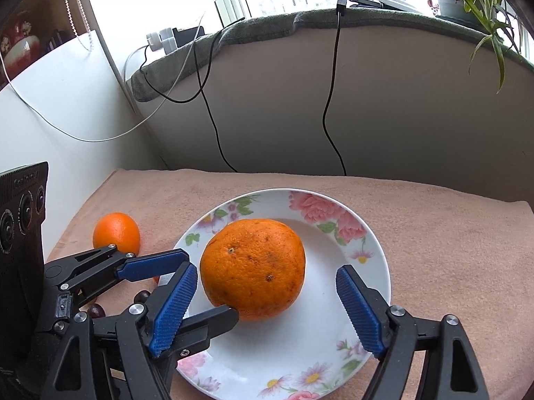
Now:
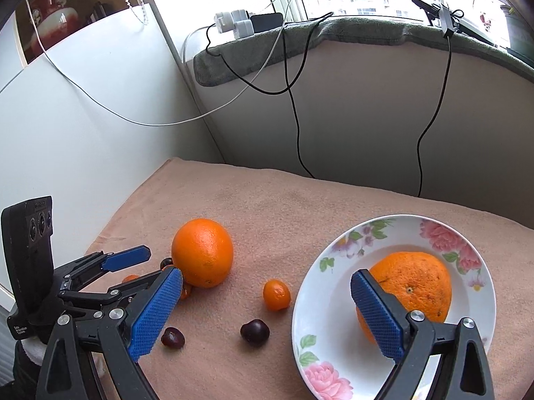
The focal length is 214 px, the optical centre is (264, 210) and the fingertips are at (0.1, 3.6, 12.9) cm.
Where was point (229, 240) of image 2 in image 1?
[137, 229]
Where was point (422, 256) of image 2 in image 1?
[261, 220]
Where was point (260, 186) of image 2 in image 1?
[171, 184]
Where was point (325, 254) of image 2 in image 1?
[191, 230]
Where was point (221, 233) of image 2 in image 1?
[128, 222]
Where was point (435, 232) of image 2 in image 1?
[306, 203]
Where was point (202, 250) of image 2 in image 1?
[112, 236]
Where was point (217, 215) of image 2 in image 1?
[138, 212]
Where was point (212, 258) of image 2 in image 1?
[117, 241]
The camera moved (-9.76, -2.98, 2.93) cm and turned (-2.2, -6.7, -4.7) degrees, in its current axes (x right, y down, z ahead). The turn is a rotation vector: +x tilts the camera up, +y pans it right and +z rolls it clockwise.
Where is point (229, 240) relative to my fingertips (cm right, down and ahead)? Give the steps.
Same point in image 1: (137, 229)
Lens distortion: too large to triangulate
Depth by eye ≈ 21.4 cm
Right of the camera = (x − centre x) × depth / focal length = (229 − 264) × 21.4 / 214 = -3.5 cm
Down from the camera = (y − centre y) × depth / focal length = (240 − 210) × 21.4 / 214 = 3.0 cm
From the fingertips = (right, down, depth) − fingertips = (-3.5, 3.0, 21.4) − (0.1, 3.6, 12.9) = (-3.6, -0.6, 8.5) cm
Between the fingers? no
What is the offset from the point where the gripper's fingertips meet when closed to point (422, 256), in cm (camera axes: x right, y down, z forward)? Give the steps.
Same point in image 1: (261, 220)
Lens distortion: too large to triangulate
Depth by eye ≈ 11.5 cm
Right of the camera ≈ 10.9 cm
Down from the camera ≈ 3.2 cm
From the fingertips = (right, down, depth) − fingertips = (10.9, 3.2, 11.5) − (0.1, 3.6, 12.9) = (10.8, -0.4, -1.4) cm
Between the fingers? no
